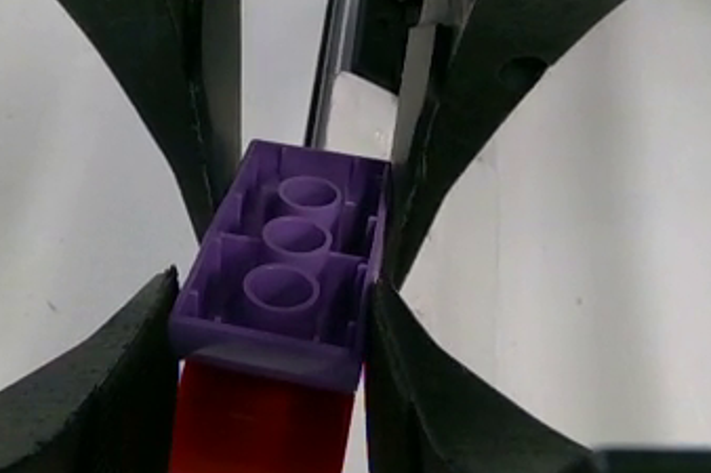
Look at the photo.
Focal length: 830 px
(1) Not the length, the width: how wide is the purple lego at (272,303)?
[A] 6.2 centimeters
[B] 1.5 centimeters
[C] 3.0 centimeters
[D] 0.7 centimeters
Solution: C
(2) So how far away from us is the purple lego at (272,303) in this picture?
[A] 9.0 centimeters
[B] 14.1 centimeters
[C] 3.6 centimeters
[D] 5.7 centimeters
Solution: B
